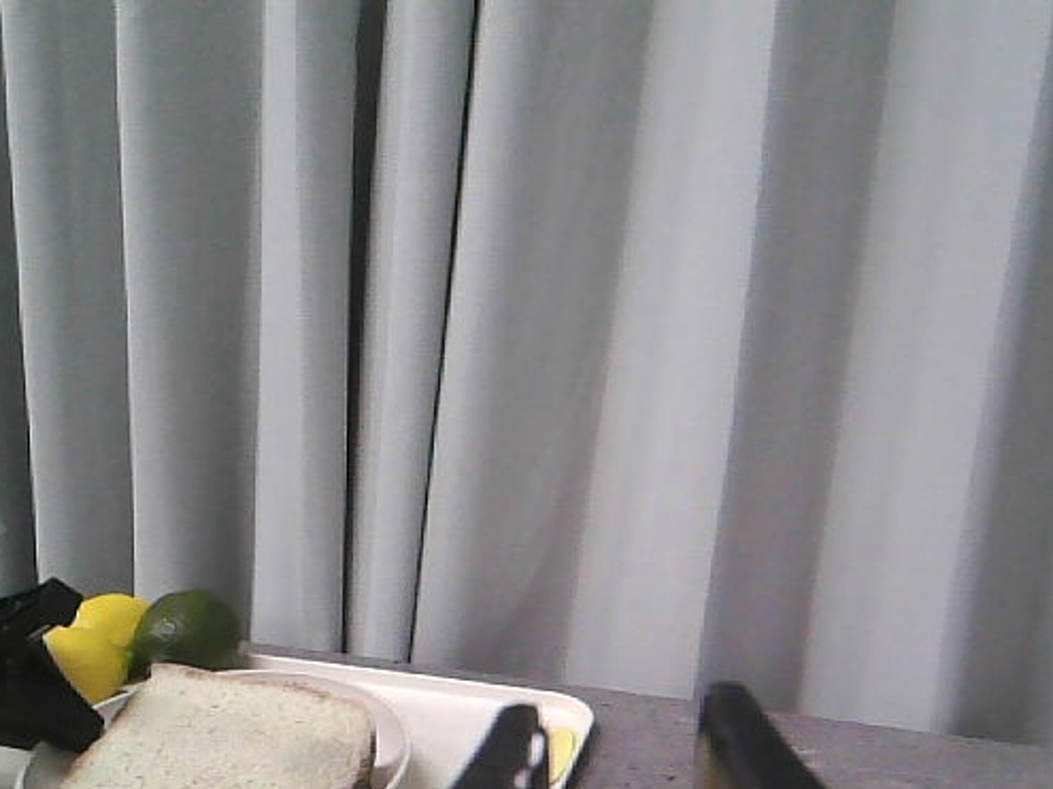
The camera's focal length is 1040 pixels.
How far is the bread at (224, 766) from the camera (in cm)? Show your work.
Physical size ≈ 14.4 cm
Edges: (90, 747), (368, 788)
Size in pixels = √((368 − 90)² + (788 − 747)²) = 281 px
Depth = focal length × physical size / size in pixels = 1040 × 14.4 / 281 = 53.3 cm
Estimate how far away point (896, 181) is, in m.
0.688
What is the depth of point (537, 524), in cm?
80.6
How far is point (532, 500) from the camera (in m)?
0.796
